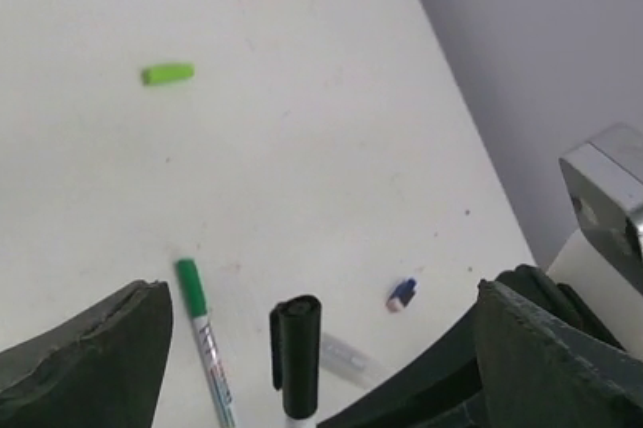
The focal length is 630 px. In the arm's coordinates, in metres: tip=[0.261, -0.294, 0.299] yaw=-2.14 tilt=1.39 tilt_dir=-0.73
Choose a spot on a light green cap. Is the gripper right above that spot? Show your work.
Light green cap: at (168, 74)
Going straight down, the gripper lands at: (1, 419)
Error right in the image ≈ 0.060 m
Error up in the image ≈ 0.259 m
Image right, in the arm's axes = (cos(yaw), sin(yaw)) = (cos(-2.14), sin(-2.14)) = (-0.539, -0.842)
Image up, in the arm's axes = (-sin(yaw), cos(yaw)) = (0.842, -0.539)
Move = error right × image right + error up × image up = 0.060 × (-0.539, -0.842) + 0.259 × (0.842, -0.539) = (0.186, -0.190) m
Goal = tip + move = (0.261, -0.294) + (0.186, -0.190) = (0.447, -0.484) m
Distance to move = √(0.186² + (-0.190)²) = 0.266 m
Lined up (within 0.02 m)? 0.266 ≥ 0.02, so no
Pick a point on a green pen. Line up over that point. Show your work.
Green pen: at (211, 376)
Going straight down, the gripper lands at: (1, 419)
Error right in the image ≈ 0.126 m
Error up in the image ≈ 0.041 m
Image right, in the arm's axes = (cos(yaw), sin(yaw)) = (cos(-2.14), sin(-2.14)) = (-0.539, -0.842)
Image up, in the arm's axes = (-sin(yaw), cos(yaw)) = (0.842, -0.539)
Move = error right × image right + error up × image up = 0.126 × (-0.539, -0.842) + 0.041 × (0.842, -0.539) = (-0.033, -0.128) m
Goal = tip + move = (0.261, -0.294) + (-0.033, -0.128) = (0.228, -0.422) m
Distance to move = √((-0.033)² + (-0.128)²) = 0.132 m
Lined up before the move (within 0.02 m)? 0.132 ≥ 0.02, so no
